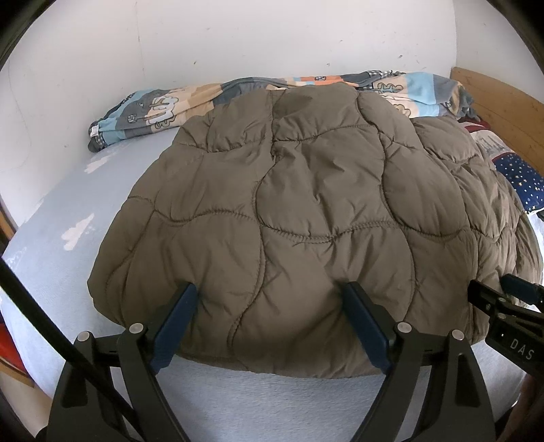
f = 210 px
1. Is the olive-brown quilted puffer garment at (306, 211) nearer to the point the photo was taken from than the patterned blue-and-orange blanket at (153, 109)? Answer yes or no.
yes
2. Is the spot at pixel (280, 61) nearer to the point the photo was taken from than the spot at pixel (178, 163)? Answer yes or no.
no
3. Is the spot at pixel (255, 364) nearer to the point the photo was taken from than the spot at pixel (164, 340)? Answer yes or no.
no
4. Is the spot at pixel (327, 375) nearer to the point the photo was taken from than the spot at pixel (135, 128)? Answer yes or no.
yes
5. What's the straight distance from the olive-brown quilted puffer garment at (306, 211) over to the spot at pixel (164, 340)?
10.8 cm
